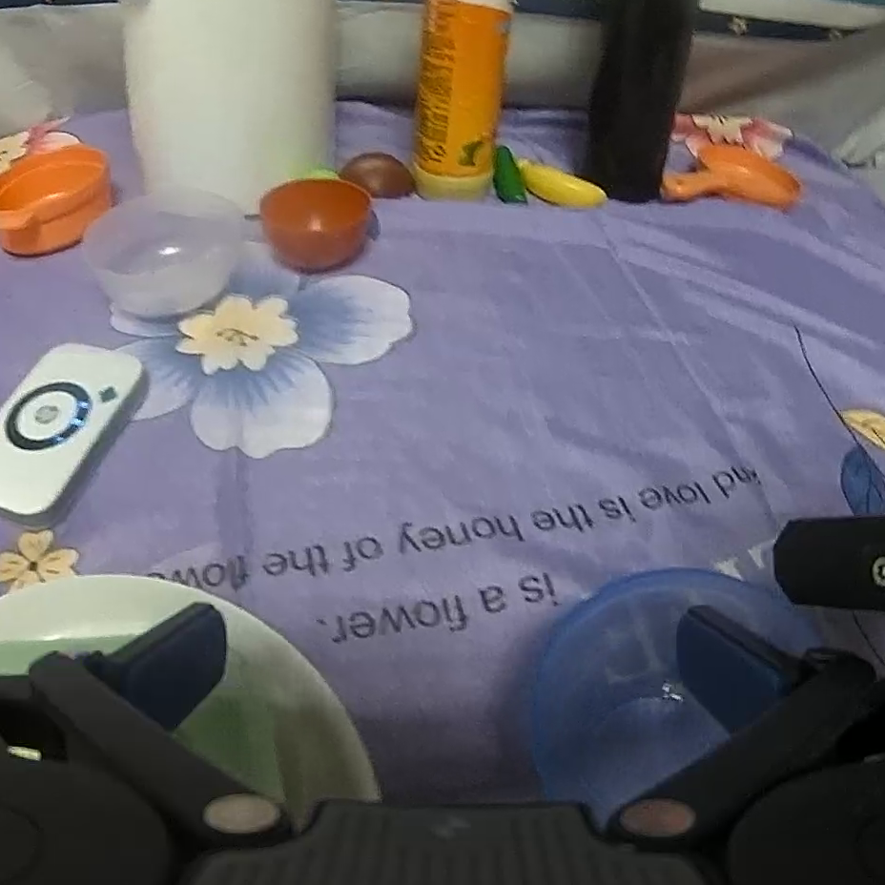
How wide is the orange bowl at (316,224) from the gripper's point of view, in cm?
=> I'd say 5.9 centimeters.
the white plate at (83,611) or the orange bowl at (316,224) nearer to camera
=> Pretty sure it's the white plate.
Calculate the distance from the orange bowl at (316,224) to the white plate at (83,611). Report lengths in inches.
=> It's about 10.2 inches.
